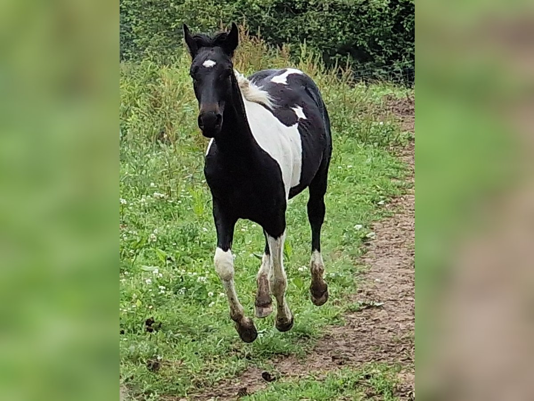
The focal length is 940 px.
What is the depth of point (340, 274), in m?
4.726
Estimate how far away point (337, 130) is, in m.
4.703
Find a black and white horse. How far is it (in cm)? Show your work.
Pixel: (260, 165)
Endpoints: (232, 24), (284, 329)
Apparent size = √((284 - 232)² + (329 - 24)²) = 309 px
Actual size ≈ 150.0 cm
Depth = focal length · actual size / apparent size = 940 · 150.0 / 309 = 456.3 cm
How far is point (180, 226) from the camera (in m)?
4.620
